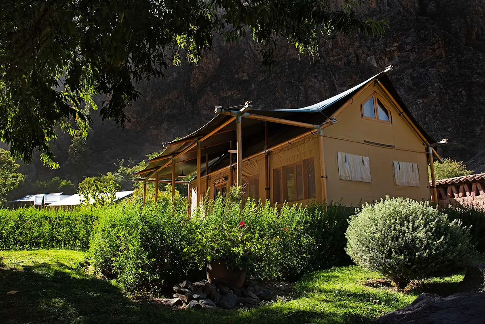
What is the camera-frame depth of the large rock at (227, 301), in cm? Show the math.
Opposite edges: (219, 301), (236, 301)
Physical span across the line of sight ≈ 25.8 cm
Span in the image = 236 − 219 = 17 px
Focal length ≈ 380 px
Distance from the camera = focal length × physical span ÷ span in the image = 380 × 25.8 ÷ 17 = 576.7 cm
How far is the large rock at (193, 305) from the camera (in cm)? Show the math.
Opposite edges: (184, 308), (200, 306)
Physical span across the line of sight ≈ 23.3 cm
Span in the image = √((200 − 184)² + (308 − 306)²) = 16 px
Distance from the camera = focal length × physical span ÷ span in the image = 380 × 23.3 ÷ 16 = 553.4 cm
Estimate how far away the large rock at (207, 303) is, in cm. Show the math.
Opposite edges: (199, 303), (215, 303)
Physical span across the line of sight ≈ 23.5 cm
Span in the image = 215 − 199 = 16 px
Distance from the camera = focal length × physical span ÷ span in the image = 380 × 23.5 ÷ 16 = 558.1 cm
